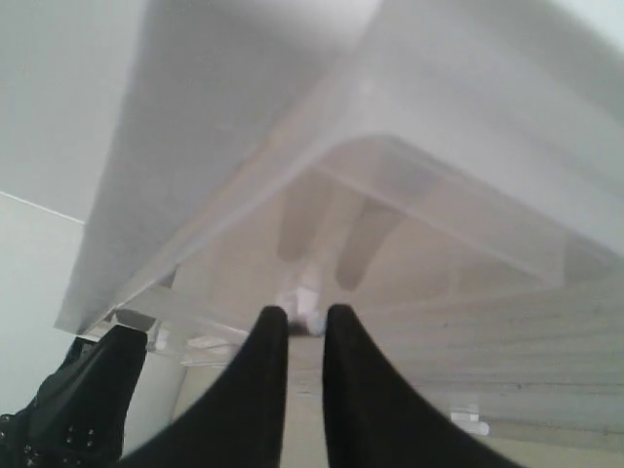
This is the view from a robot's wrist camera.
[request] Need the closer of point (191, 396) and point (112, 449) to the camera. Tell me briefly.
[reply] Point (112, 449) is nearer.
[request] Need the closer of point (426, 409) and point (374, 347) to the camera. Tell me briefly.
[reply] Point (426, 409) is nearer.
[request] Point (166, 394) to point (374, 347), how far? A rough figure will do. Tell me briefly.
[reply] 90 cm or so.
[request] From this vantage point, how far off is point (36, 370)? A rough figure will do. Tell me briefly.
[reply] 82 cm from the camera.
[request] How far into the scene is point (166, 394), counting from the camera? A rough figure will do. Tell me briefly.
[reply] It's 89 cm away.
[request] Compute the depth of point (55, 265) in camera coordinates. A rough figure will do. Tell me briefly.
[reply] About 89 cm.
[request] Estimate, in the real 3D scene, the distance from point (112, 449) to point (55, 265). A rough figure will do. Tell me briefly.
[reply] Around 68 cm, point to point.
